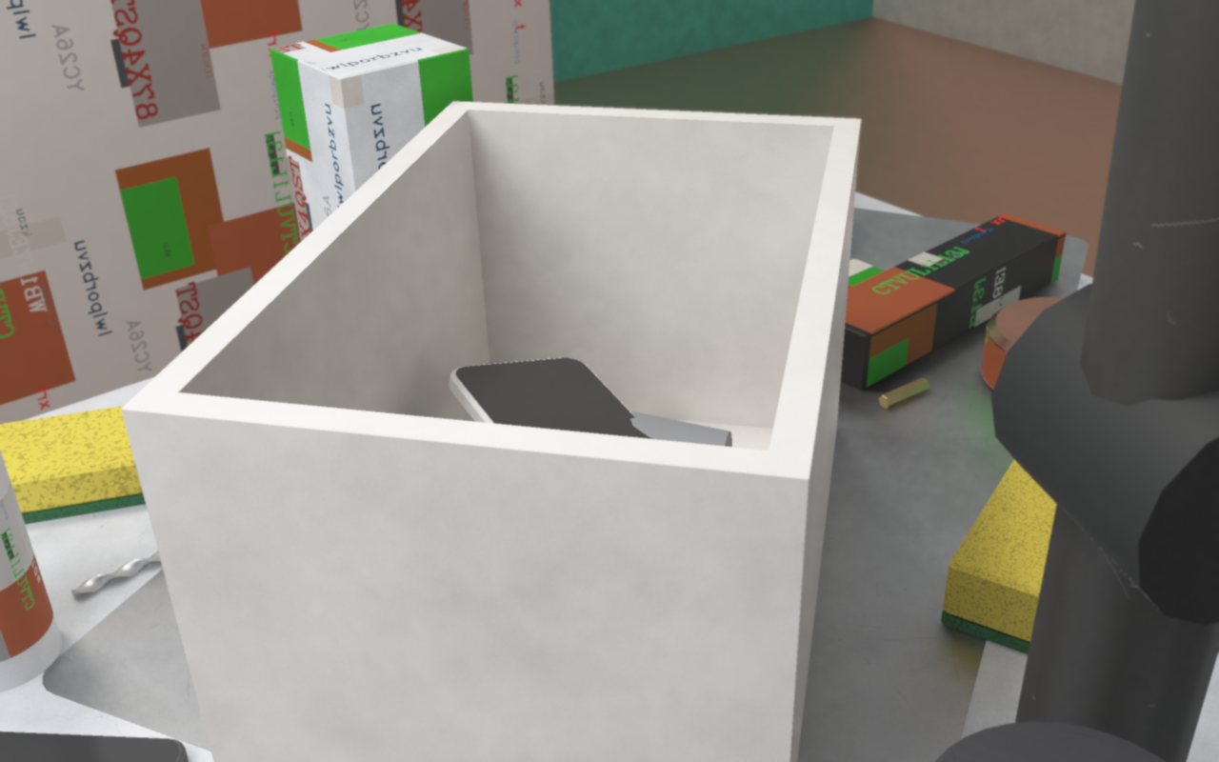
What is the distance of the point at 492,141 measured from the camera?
0.607 m

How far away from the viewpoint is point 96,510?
0.607 m

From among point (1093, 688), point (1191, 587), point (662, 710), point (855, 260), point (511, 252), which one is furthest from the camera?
point (855, 260)

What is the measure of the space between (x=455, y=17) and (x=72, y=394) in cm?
48.4

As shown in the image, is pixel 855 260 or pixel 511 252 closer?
pixel 511 252

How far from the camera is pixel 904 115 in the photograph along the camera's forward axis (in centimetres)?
403.8

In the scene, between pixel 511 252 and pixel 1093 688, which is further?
pixel 511 252

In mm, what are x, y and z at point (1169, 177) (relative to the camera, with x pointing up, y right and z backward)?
(44, 121, -265)

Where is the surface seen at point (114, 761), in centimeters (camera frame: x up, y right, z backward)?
(-14.1, -18.4, -45.6)

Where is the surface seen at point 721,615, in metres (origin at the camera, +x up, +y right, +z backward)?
(-0.067, 0.032, -0.350)

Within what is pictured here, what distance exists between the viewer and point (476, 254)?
634 millimetres

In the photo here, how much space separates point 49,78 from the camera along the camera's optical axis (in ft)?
3.121

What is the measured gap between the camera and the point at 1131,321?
0.286 meters

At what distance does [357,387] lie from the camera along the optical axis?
0.499 meters

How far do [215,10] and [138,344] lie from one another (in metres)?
0.295

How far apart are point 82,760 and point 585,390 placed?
0.251 metres

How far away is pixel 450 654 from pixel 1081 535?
0.188 m

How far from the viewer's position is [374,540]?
0.364 meters

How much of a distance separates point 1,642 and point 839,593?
34.8cm

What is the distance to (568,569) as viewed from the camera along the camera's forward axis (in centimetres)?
35.3

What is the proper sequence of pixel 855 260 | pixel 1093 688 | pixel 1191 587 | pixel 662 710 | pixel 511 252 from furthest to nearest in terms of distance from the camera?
1. pixel 855 260
2. pixel 511 252
3. pixel 662 710
4. pixel 1093 688
5. pixel 1191 587

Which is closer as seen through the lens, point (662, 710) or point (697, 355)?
point (662, 710)

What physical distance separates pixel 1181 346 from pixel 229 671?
11.99 inches
